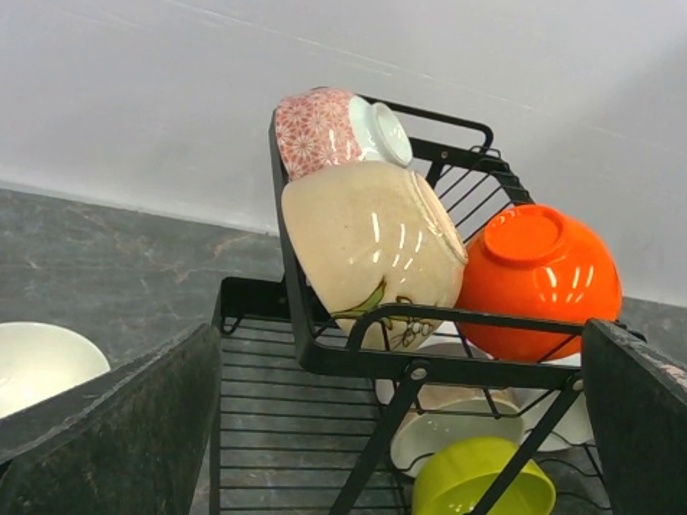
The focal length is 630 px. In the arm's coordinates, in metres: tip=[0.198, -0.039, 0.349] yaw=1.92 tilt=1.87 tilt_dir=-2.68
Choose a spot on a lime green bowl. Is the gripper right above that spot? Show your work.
Lime green bowl: at (462, 469)
Going straight down, the gripper lands: below the image
Gap right in the image ≈ 0.130 m
Gap up in the image ≈ 0.176 m
Image right, in the arm's axes = (cos(yaw), sin(yaw)) = (cos(1.92), sin(1.92)) = (-0.342, 0.940)
Image up, in the arm's axes = (-sin(yaw), cos(yaw)) = (-0.940, -0.342)
Move = gap right × image right + gap up × image up = 0.130 × (-0.342, 0.940) + 0.176 × (-0.940, -0.342) = (-0.210, 0.062) m
Goal = tip + move = (0.198, -0.039) + (-0.210, 0.062) = (-0.012, 0.023) m
Distance to move = √((-0.210)² + 0.062²) = 0.219 m
Lined up (within 0.02 m)? 0.219 ≥ 0.02, so no
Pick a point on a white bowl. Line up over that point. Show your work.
White bowl: at (7, 364)
Going straight down, the gripper lands: below the image
Gap right in the image ≈ -0.202 m
Gap up in the image ≈ 0.230 m
Image right, in the arm's axes = (cos(yaw), sin(yaw)) = (cos(1.92), sin(1.92)) = (-0.342, 0.940)
Image up, in the arm's axes = (-sin(yaw), cos(yaw)) = (-0.940, -0.342)
Move = gap right × image right + gap up × image up = -0.202 × (-0.342, 0.940) + 0.230 × (-0.940, -0.342) = (-0.147, -0.269) m
Goal = tip + move = (0.198, -0.039) + (-0.147, -0.269) = (0.051, -0.308) m
Distance to move = √((-0.147)² + (-0.269)²) = 0.307 m
Lined up before the move (within 0.02 m)? 0.307 ≥ 0.02, so no
